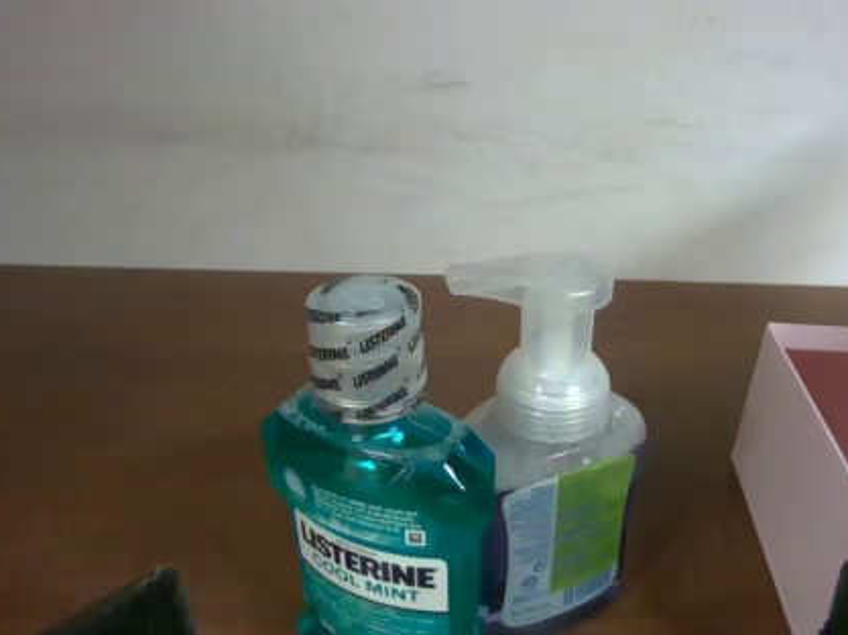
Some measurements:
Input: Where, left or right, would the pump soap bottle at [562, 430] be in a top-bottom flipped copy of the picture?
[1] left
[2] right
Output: [2]
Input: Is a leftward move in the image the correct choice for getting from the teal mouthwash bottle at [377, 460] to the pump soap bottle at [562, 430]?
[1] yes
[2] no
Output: [2]
